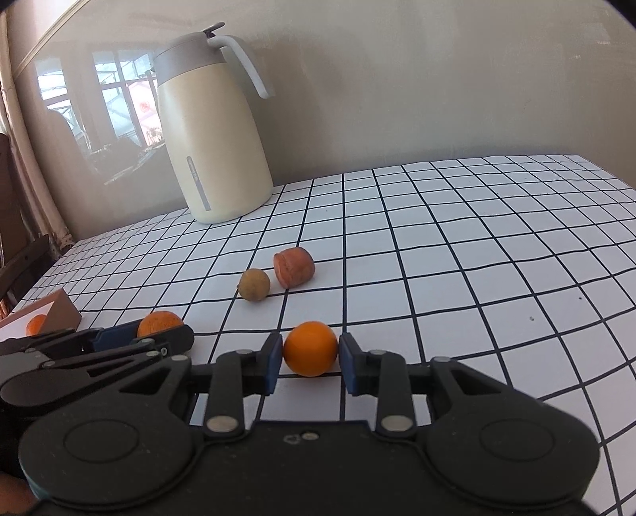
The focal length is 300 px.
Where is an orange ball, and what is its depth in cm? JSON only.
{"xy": [310, 350], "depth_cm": 13.2}
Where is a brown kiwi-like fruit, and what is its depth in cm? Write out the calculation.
Location: (254, 283)
Opposite edges: (249, 301), (260, 269)
Size in the image = sqrt((260 - 249)**2 + (301 - 269)**2) = 34 px
Physical size ~ 2.6 cm
Depth = focal length * physical size / size in the image = 300 * 2.6 / 34 = 22.9 cm
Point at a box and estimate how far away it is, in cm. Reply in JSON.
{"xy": [60, 312], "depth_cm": 23.6}
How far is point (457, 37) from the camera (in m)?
0.313
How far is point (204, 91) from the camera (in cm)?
30.0
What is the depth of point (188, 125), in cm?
31.6
